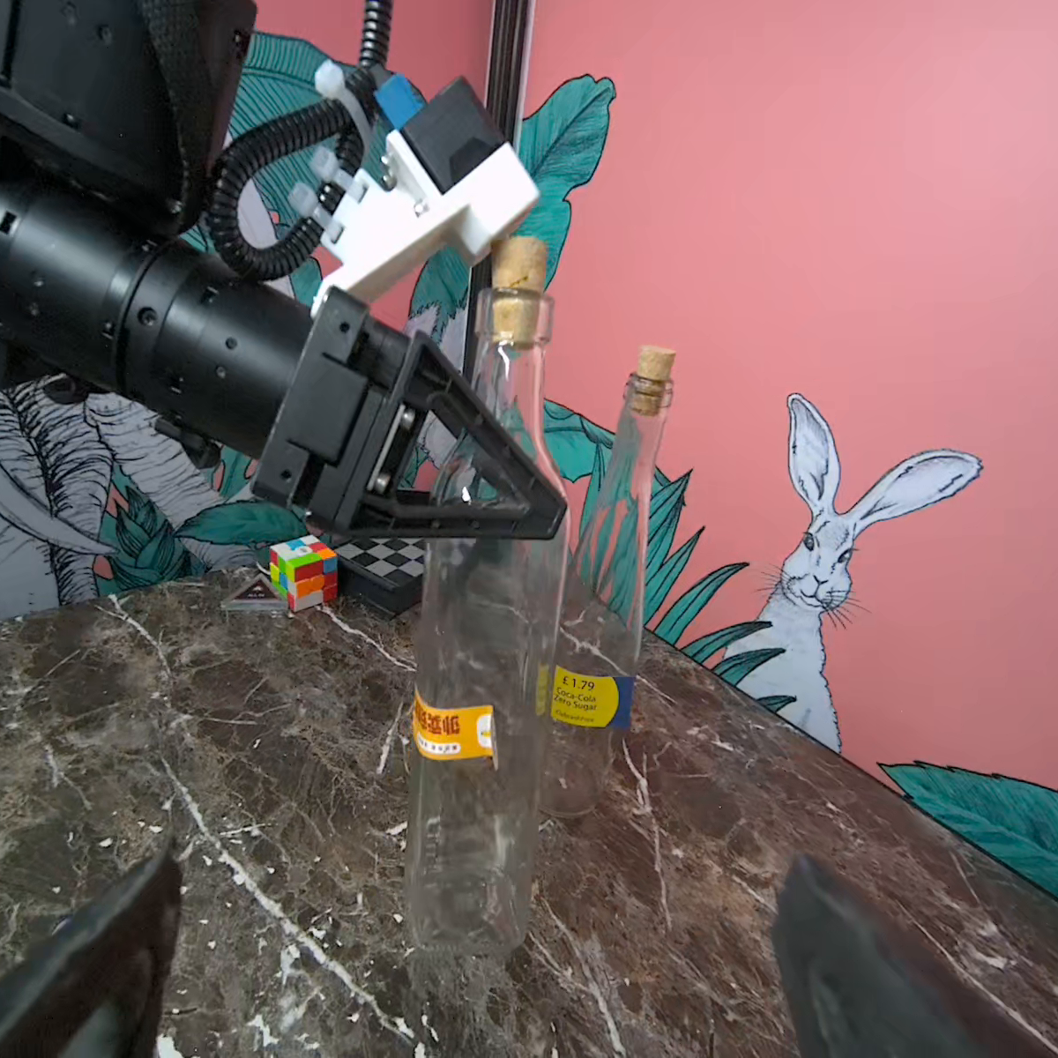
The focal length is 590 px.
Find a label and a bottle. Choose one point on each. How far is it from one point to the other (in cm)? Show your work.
Label: pixel (456, 733), depth ≈ 23.1 cm
Bottle: pixel (491, 582), depth ≈ 22.3 cm
Offset across the image ≈ 5.7 cm
Depth offset = 23.1 - 22.3 = 0.8 cm
Straight-line distance = √(offset across the image² + depth offset²) = √(5.7² + 0.8²) = 5.8 cm
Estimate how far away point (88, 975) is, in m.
0.071
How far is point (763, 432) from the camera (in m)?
0.612
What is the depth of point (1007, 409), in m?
0.465
